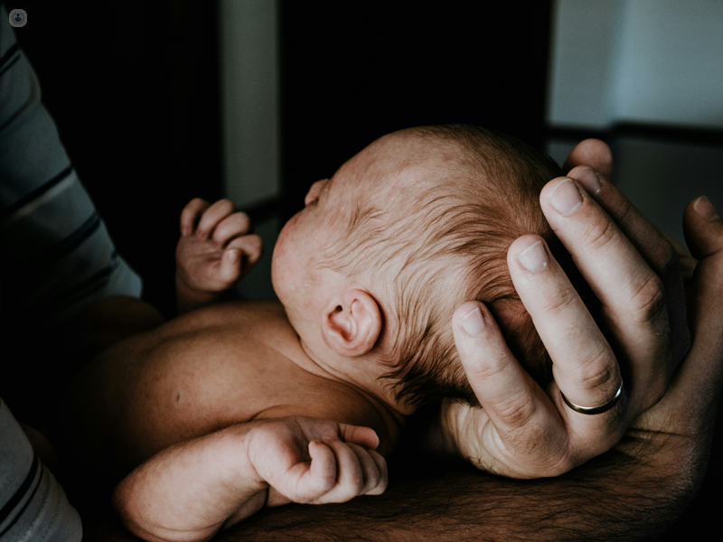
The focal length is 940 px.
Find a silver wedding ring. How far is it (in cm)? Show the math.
Position in the image: (596, 408)
Endpoints: (568, 406), (622, 396)
Apparent size = sqrt((622 - 568)^2 + (406 - 396)^2) = 55 px
True size: about 2.0 cm
Depth = focal length * true size / apparent size = 940 * 2.0 / 55 = 34.2 cm
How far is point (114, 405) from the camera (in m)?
0.413
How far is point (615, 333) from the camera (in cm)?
34.7
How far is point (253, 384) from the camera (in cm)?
40.5
